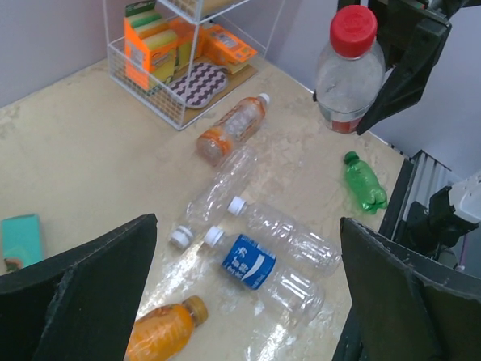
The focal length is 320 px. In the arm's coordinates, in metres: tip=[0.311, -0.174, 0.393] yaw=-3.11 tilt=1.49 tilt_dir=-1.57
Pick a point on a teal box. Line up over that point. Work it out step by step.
Teal box: at (22, 249)
Going straight down, the gripper lands at: (181, 336)
Offset right in the image ≈ -0.214 m
Offset up in the image ≈ 0.090 m
Image right, in the arm's axes = (cos(yaw), sin(yaw)) = (cos(-3.11), sin(-3.11)) = (-1.000, -0.032)
Image up, in the arm's axes = (-sin(yaw), cos(yaw)) = (0.032, -1.000)
Move = offset right × image right + offset up × image up = -0.214 × (-1.000, -0.032) + 0.090 × (0.032, -1.000) = (0.217, -0.083) m
Target = tip + move = (0.311, -0.174) + (0.217, -0.083) = (0.528, -0.257) m
Length of the move = √(0.217² + (-0.083)²) = 0.232 m
Already lined up (within 0.02 m)? 0.232 ≥ 0.02, so no
